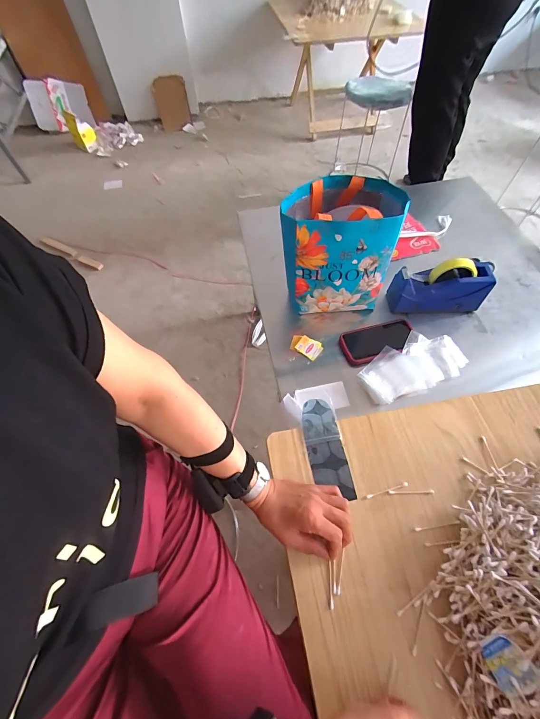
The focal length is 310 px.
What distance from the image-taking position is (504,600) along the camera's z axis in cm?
38.7

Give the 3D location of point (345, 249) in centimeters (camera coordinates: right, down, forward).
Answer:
(15.0, -21.9, 62.2)

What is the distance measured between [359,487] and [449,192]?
3.332 feet

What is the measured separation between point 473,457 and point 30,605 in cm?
60.7

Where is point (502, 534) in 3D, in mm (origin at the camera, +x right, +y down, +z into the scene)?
(314, 237, 424)

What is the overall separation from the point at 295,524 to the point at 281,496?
4.2 cm

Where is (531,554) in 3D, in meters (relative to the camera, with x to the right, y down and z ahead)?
(0.330, 0.246, 0.396)

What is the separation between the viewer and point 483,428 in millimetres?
566

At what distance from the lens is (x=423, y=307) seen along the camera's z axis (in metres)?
0.756

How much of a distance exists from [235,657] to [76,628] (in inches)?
7.40

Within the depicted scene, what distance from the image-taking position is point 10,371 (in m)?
0.191

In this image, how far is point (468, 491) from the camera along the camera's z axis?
0.510 metres

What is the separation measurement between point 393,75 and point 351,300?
148.1 centimetres

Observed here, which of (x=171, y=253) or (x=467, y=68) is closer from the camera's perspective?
(x=467, y=68)

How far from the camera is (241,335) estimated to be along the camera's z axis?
1373 millimetres

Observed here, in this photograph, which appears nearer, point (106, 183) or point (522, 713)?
point (522, 713)

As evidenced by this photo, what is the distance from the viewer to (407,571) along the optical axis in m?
0.452

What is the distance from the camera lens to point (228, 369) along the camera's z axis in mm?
1274

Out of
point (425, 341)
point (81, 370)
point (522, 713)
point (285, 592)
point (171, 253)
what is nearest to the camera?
point (81, 370)

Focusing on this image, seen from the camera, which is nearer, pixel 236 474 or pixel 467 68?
pixel 236 474

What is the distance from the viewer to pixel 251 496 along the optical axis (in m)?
0.449

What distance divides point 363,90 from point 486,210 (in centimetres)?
120.1

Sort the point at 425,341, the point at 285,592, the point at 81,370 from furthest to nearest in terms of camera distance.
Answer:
1. the point at 285,592
2. the point at 425,341
3. the point at 81,370
